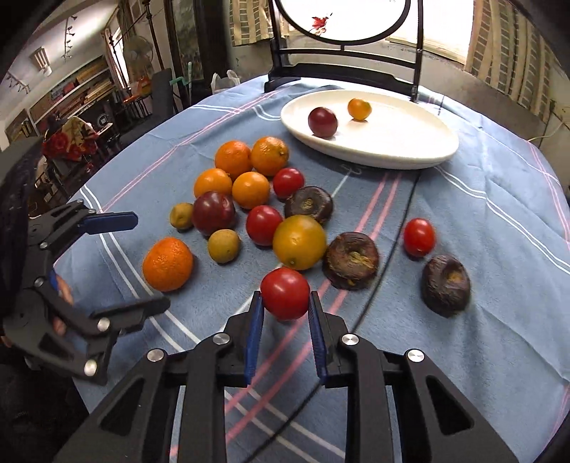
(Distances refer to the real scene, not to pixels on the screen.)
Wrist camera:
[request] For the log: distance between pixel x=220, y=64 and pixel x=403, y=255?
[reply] 171.8 cm
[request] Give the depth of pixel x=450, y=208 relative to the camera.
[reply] 17.9 cm
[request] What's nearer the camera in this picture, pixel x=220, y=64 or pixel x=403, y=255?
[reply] pixel x=403, y=255
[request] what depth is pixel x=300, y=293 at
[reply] 11.2 cm
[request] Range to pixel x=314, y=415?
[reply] 9.8 cm
